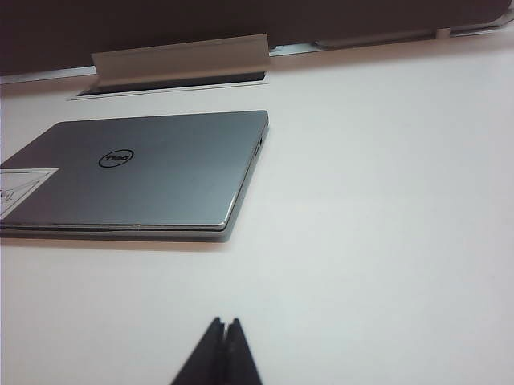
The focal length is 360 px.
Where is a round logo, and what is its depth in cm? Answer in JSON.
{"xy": [118, 156], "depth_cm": 42.9}
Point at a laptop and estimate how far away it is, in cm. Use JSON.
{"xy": [150, 176], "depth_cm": 38.0}
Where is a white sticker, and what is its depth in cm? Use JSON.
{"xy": [18, 184], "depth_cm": 40.8}
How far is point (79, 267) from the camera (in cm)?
31.4
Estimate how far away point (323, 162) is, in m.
0.39
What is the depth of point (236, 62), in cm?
71.1
